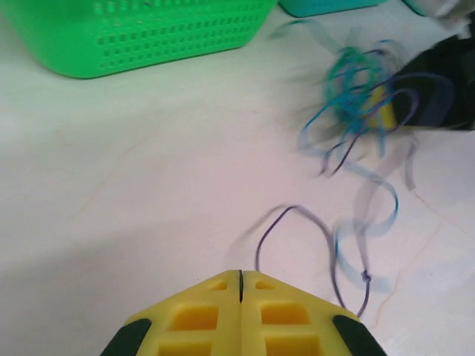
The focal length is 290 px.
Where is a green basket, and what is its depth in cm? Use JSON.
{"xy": [82, 38], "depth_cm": 17.3}
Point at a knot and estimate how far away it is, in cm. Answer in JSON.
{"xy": [367, 278], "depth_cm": 20.4}
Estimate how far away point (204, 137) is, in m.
0.22
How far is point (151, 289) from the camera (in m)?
0.16
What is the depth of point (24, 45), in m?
0.22
